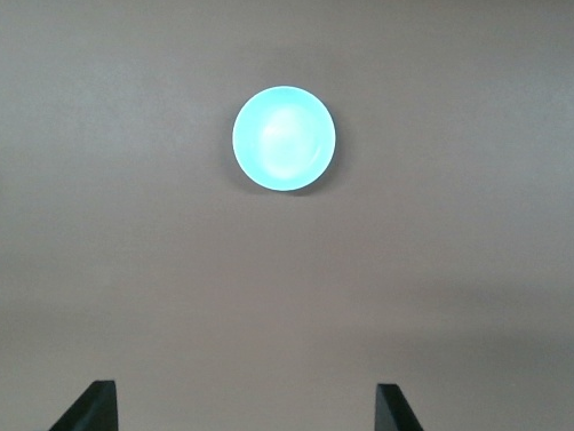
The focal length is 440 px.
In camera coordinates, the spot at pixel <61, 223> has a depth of 23in.
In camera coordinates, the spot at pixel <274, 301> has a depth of 23in.
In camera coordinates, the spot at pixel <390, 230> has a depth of 22in.
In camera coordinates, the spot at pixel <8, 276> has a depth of 24in.
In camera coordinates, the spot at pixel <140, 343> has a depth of 24in.
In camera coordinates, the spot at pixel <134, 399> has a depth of 24in.
